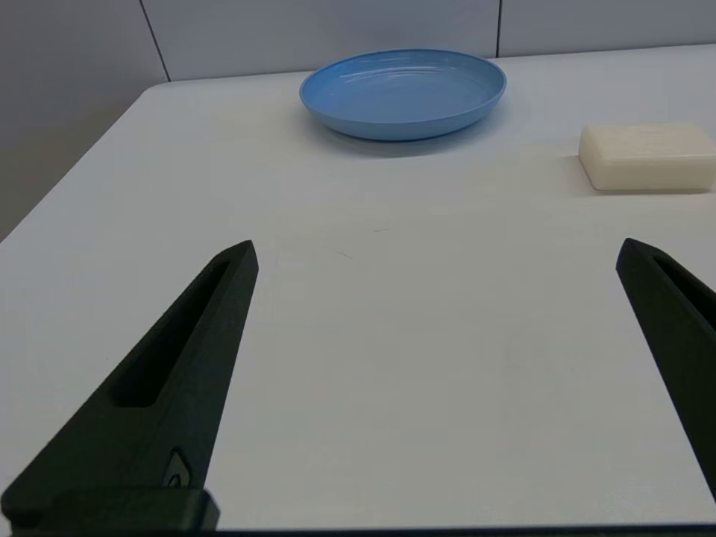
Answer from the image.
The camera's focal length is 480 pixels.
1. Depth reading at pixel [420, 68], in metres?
0.540
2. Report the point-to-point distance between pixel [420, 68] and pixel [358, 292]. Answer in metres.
0.355
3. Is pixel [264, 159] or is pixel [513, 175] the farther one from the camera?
pixel [264, 159]
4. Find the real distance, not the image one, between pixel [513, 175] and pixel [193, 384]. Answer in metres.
0.335
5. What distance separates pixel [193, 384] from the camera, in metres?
0.084
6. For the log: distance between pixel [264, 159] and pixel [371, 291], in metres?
0.205
